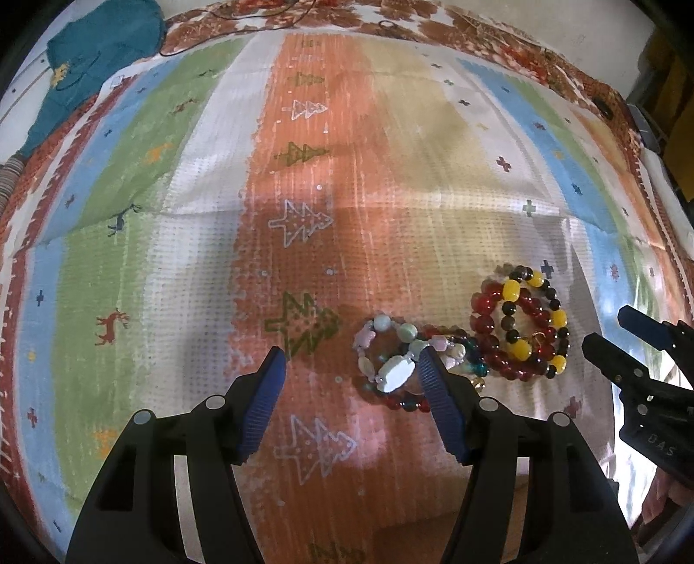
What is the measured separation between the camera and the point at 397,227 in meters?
0.175

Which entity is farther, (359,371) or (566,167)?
(566,167)

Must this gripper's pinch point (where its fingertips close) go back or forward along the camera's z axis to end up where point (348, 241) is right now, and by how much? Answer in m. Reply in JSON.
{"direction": "forward", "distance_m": 0.037}

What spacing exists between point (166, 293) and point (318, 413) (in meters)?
0.116

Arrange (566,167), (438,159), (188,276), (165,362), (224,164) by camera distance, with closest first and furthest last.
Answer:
(165,362)
(188,276)
(224,164)
(438,159)
(566,167)

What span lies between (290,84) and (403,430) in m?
0.328

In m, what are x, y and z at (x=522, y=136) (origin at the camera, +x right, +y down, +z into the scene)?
(0.217, -0.190, 0.247)

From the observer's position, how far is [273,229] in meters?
0.164

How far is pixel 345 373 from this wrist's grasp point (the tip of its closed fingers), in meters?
0.015

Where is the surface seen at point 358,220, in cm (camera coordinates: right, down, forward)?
(0.5, -4.3, 17.3)

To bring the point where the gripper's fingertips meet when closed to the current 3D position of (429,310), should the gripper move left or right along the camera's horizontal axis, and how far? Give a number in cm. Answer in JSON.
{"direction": "right", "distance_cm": 4.8}

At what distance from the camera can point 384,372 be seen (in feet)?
0.417

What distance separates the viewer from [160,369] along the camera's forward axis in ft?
0.396

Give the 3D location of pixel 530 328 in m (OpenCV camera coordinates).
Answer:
(0.129, 0.031, 0.159)

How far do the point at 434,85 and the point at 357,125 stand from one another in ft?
0.530

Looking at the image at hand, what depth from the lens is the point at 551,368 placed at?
13.8cm

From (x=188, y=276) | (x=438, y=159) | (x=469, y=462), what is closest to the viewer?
(x=469, y=462)

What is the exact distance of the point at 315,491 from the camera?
0.358ft

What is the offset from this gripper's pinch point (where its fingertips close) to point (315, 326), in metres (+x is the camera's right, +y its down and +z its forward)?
(-0.020, -0.012, 0.016)

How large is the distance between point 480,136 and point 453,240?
14.9cm

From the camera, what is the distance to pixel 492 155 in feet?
0.703

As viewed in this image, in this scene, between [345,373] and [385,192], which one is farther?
[385,192]

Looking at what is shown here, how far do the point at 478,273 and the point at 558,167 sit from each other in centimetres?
23.6

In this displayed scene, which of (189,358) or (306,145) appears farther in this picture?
(306,145)

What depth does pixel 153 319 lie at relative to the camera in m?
0.130

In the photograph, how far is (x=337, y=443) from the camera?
12.3cm

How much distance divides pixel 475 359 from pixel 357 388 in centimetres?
7.5
